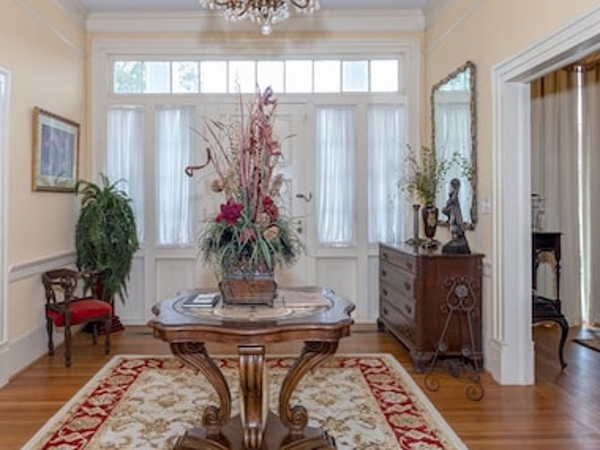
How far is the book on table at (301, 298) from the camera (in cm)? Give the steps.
Endpoints: (278, 297), (328, 297)
Actual size ≈ 28.3 cm
Size in the image = 328 − 278 = 50 px
Focal length ≈ 550 px
Distance from the camera = focal length × actual size ÷ size in the image = 550 × 28.3 ÷ 50 = 311.3 cm
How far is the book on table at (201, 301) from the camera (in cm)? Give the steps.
Endpoints: (184, 301), (220, 299)
Actual size ≈ 20.5 cm
Size in the image = √((220 − 184)² + (301 − 299)²) = 36 px
Distance from the camera = focal length × actual size ÷ size in the image = 550 × 20.5 ÷ 36 = 313.2 cm
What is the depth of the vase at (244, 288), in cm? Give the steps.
Endpoints: (218, 285), (277, 287)
Actual size ≈ 30.9 cm
Size in the image = √((277 − 218)² + (287 − 285)²) = 59 px
Distance from the camera = focal length × actual size ÷ size in the image = 550 × 30.9 ÷ 59 = 288.1 cm
